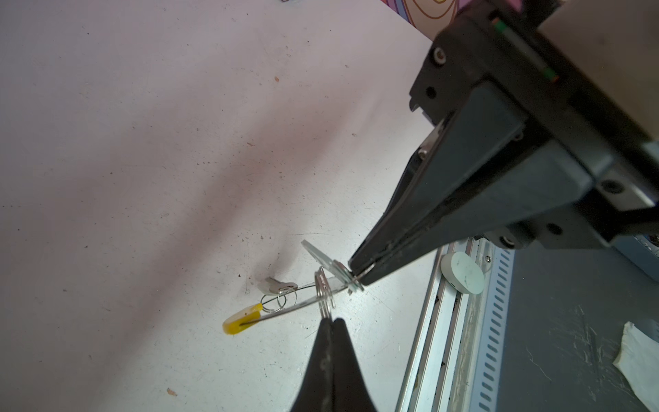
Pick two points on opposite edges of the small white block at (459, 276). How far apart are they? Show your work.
Physical size ≈ 4.4 cm
Opposite edges: (451, 284), (474, 262)
Size in pixels = sqrt((474 - 451)^2 + (284 - 262)^2) = 32 px
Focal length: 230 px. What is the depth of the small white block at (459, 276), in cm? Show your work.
Distance from the camera = focal length * physical size / size in pixels = 230 * 4.4 / 32 = 31.6 cm
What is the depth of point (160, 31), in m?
0.30
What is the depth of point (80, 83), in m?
0.26
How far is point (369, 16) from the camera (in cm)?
44.7
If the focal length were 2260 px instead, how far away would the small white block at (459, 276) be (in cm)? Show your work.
Distance from the camera = focal length * physical size / size in pixels = 2260 * 4.4 / 32 = 310.8 cm
